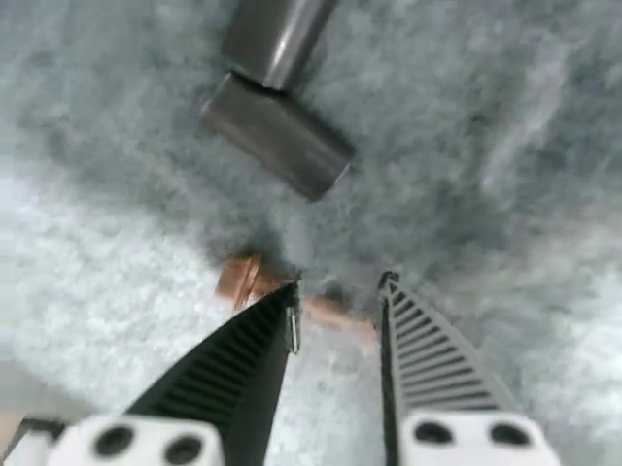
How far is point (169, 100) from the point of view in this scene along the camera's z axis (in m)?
0.112

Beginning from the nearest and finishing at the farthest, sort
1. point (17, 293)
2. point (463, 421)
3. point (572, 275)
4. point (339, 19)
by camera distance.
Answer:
point (463, 421) < point (339, 19) < point (572, 275) < point (17, 293)

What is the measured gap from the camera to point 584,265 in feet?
0.386

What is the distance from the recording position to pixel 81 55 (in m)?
0.109

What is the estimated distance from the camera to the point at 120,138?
118mm

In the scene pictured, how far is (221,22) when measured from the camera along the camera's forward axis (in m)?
0.102

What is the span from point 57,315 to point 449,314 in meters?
0.131

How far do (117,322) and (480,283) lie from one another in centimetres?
11.8

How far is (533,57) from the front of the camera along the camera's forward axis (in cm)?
9.6

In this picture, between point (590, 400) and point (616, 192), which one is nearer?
point (616, 192)

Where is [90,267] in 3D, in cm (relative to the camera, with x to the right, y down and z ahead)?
(-7.0, 1.0, 14.1)

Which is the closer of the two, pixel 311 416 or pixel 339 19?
pixel 339 19

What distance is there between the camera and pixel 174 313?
14.5 centimetres

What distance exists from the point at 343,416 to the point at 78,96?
13.1 cm

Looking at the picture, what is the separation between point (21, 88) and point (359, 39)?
0.290 ft

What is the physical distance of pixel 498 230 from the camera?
0.382 feet

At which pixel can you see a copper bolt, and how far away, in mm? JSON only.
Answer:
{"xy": [247, 279], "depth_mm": 129}

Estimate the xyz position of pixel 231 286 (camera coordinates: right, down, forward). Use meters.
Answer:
(-0.024, 0.015, 0.130)
